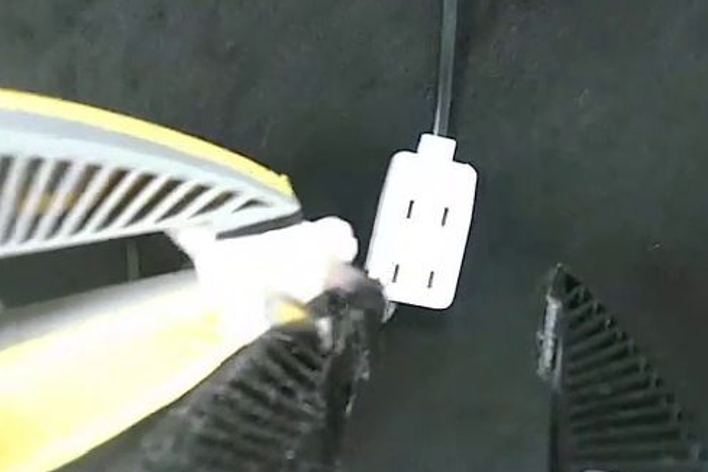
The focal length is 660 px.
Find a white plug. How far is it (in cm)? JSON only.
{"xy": [427, 193], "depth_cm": 21.5}
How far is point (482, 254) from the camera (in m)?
0.238
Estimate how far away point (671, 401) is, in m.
0.098
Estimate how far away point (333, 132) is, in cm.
22.6
